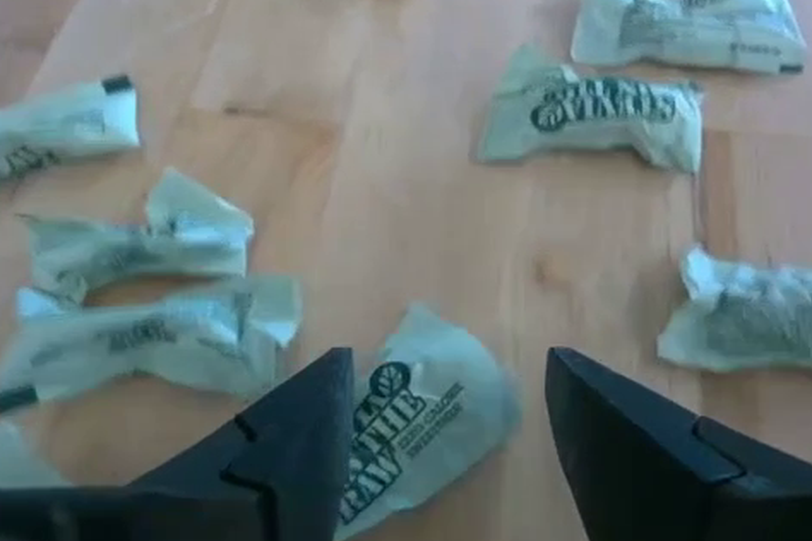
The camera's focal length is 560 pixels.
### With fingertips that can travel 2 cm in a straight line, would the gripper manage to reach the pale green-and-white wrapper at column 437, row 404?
Yes

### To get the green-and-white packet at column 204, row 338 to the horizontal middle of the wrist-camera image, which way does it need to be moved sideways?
Right

